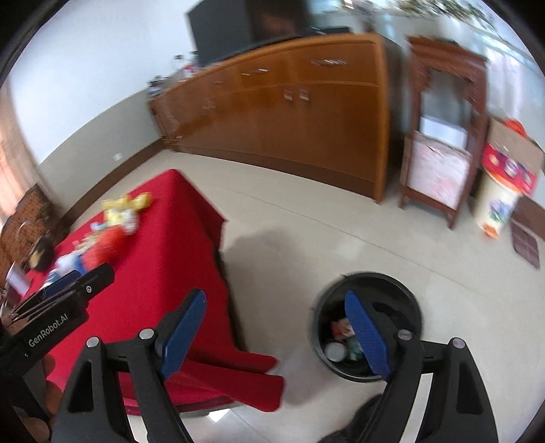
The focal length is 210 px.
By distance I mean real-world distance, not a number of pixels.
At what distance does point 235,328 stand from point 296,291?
0.832 ft

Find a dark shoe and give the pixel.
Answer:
(364, 419)

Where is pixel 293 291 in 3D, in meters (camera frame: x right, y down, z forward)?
(0.064, 0.195, 0.696)

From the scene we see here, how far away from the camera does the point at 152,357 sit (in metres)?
0.060

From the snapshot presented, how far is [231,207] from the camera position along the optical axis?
1104 millimetres

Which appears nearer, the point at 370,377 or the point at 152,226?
the point at 370,377

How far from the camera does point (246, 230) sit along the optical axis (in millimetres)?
953

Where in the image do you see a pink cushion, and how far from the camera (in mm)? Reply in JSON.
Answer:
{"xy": [439, 177], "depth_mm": 632}

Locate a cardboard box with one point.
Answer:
(511, 160)

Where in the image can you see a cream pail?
(497, 208)

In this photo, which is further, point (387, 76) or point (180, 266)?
point (387, 76)

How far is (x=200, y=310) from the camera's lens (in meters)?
0.103

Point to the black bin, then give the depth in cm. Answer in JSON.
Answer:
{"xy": [375, 276], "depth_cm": 41.9}

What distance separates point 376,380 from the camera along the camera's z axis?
26.5 centimetres

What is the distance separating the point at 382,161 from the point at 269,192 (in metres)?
0.616

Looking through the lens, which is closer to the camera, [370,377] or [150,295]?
[150,295]

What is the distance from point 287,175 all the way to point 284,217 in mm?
381

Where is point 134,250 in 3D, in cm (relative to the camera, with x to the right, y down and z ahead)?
(-25.2, 2.8, 31.6)

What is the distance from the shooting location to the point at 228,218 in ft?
3.430

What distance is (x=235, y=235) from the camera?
94.4 centimetres

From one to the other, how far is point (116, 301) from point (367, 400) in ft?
2.048

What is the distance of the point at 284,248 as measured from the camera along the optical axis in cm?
83.8

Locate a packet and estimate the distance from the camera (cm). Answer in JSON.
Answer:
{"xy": [339, 327], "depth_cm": 48.1}
